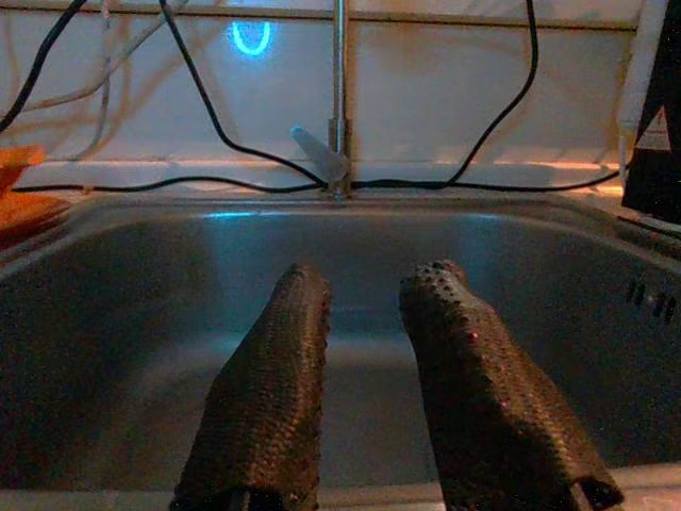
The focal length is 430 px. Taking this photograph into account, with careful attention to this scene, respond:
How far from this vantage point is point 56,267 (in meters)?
0.317

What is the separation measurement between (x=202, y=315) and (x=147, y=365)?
0.228ft

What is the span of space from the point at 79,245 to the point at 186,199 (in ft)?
0.436

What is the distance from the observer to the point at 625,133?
1.454ft

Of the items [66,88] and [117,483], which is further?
[66,88]

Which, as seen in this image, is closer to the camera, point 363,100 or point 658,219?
point 658,219

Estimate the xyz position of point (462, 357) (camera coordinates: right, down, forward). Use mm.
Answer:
(19, 17, 69)

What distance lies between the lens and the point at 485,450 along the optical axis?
0.062 meters

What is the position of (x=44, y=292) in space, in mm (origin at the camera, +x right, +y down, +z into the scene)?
(-209, 29, 299)

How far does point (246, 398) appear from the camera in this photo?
0.061 meters

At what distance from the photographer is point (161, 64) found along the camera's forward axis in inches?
18.38

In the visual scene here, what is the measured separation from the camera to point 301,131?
0.438 metres

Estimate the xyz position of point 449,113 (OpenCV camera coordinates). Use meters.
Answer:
(0.128, -0.163, 0.509)

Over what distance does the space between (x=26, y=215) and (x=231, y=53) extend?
26.5cm

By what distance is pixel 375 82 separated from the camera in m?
0.490

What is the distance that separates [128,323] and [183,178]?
19.0 centimetres

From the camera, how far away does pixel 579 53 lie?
1.596ft

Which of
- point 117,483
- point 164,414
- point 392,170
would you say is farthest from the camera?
point 392,170

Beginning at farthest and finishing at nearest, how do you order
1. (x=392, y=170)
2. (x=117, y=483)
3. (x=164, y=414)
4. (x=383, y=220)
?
(x=392, y=170), (x=383, y=220), (x=164, y=414), (x=117, y=483)

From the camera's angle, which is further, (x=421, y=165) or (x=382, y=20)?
(x=421, y=165)

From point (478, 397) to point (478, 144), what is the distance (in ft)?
1.643

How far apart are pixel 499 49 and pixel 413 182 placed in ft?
0.574

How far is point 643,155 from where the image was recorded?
16.32 inches
